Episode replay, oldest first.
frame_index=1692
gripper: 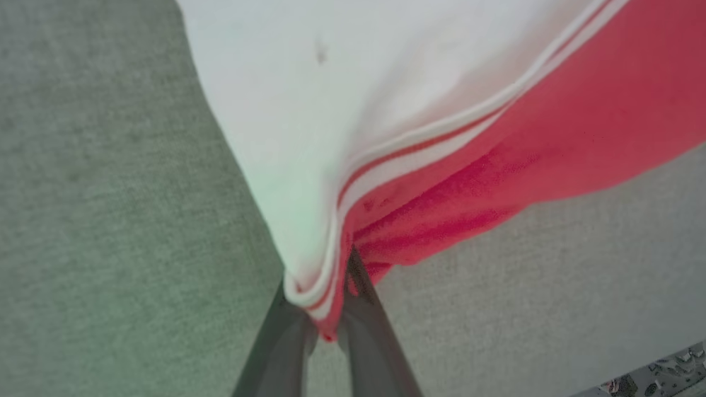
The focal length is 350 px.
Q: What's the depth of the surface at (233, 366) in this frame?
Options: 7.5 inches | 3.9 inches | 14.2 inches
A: 3.9 inches
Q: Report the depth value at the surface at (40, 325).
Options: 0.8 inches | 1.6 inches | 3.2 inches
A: 3.2 inches
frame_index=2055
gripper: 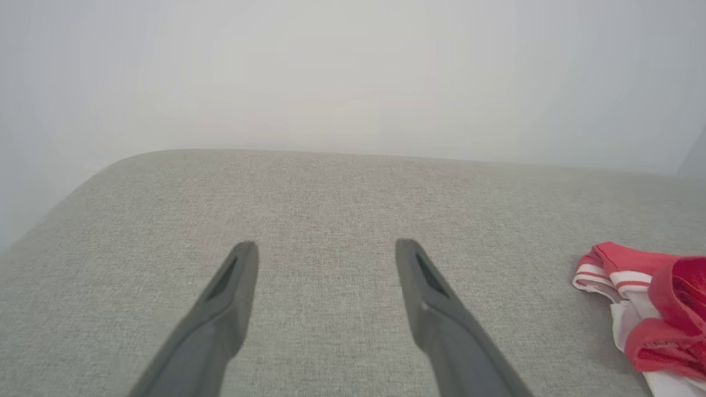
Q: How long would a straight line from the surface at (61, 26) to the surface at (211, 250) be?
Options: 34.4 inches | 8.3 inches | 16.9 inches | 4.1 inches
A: 16.9 inches
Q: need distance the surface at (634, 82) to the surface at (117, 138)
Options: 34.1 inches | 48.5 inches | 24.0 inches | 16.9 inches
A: 34.1 inches
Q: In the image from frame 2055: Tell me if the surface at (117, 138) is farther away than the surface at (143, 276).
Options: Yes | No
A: Yes
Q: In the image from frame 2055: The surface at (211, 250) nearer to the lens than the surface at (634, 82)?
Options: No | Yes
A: Yes
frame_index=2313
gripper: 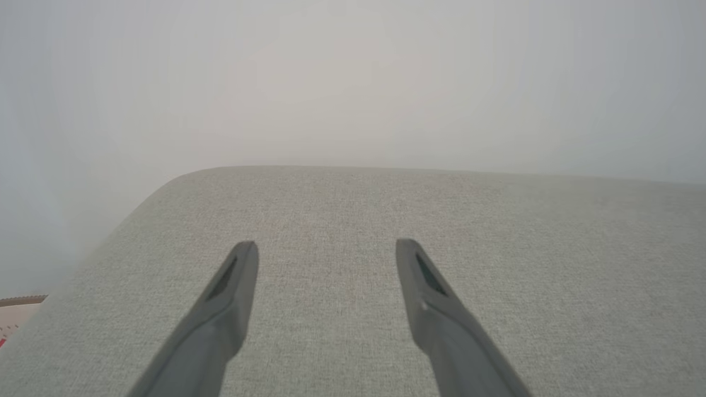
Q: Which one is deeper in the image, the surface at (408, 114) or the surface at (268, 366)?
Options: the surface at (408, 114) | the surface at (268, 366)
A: the surface at (408, 114)
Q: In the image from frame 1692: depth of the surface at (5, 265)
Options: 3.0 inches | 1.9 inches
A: 3.0 inches
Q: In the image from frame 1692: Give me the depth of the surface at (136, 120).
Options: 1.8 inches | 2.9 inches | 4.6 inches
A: 2.9 inches
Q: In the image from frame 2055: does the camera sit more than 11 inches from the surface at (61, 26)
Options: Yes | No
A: Yes
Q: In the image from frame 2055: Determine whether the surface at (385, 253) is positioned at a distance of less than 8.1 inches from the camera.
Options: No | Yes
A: No
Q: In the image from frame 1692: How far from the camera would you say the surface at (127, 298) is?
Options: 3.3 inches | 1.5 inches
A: 3.3 inches
